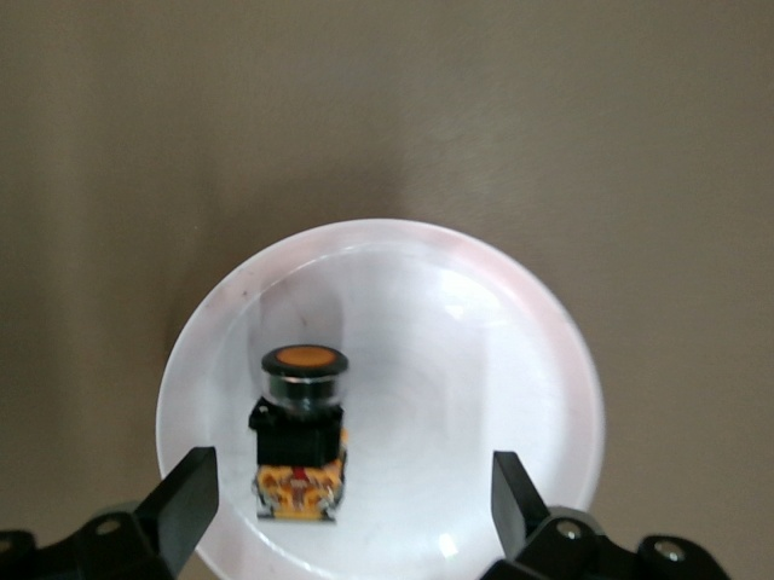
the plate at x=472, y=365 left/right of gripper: Right.
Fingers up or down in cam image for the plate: Up.
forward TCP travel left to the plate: 1.6 in.
